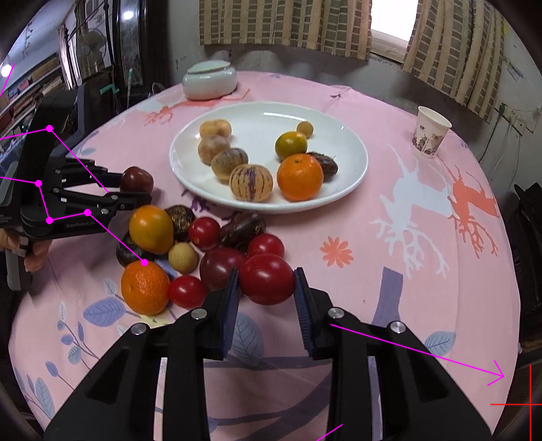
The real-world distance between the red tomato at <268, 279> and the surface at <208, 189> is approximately 14.5 cm.
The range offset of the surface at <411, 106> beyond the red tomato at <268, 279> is 59.3 cm.
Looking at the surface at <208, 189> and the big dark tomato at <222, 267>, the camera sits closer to the big dark tomato at <222, 267>.
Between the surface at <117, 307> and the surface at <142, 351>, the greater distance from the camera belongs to the surface at <117, 307>.
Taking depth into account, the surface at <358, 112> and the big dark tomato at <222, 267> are 42.2 cm apart.
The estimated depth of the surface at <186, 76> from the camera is 38.9 cm.
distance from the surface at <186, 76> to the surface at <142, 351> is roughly 54.4 cm
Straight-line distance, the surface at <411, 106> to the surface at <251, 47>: 88.5 cm.
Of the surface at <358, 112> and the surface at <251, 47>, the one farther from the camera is the surface at <251, 47>.
